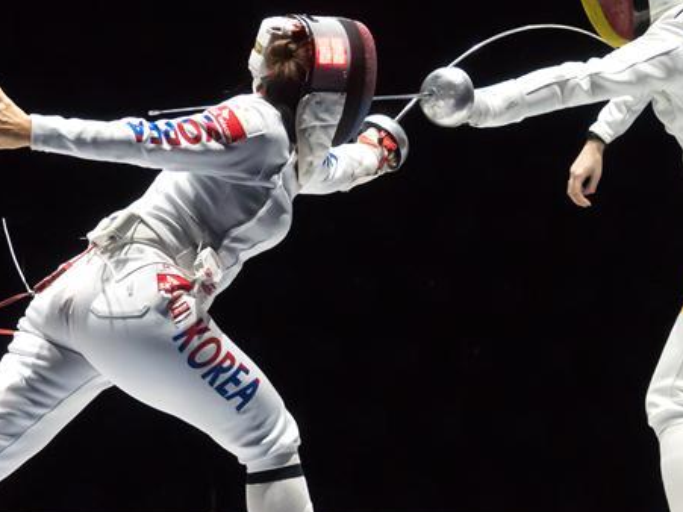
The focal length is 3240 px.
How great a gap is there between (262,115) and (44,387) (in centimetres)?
56

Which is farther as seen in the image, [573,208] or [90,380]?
[573,208]

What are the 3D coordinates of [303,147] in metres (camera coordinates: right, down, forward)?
(-0.06, -0.18, 5.26)

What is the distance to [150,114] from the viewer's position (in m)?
5.21

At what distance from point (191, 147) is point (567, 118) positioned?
21.0 feet

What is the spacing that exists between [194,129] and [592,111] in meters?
6.75

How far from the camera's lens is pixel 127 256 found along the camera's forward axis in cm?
502

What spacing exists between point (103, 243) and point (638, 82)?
1148 mm

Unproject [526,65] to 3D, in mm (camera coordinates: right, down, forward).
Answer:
(621, -639, 10860)

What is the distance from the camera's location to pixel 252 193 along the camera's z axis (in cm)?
512

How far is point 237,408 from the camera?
16.1ft

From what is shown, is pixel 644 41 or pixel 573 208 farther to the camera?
pixel 573 208

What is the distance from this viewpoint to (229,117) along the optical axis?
16.0ft

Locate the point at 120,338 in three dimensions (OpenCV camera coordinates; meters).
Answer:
(-0.33, 0.12, 4.86)

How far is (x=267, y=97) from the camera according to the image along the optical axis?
17.1ft

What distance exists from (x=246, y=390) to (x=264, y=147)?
38 centimetres

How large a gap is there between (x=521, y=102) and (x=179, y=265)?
2.71 feet

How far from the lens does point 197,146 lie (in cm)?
477

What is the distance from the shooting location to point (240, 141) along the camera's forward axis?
4870 mm

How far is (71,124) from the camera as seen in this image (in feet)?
15.3

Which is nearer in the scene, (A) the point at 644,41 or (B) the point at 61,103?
(A) the point at 644,41
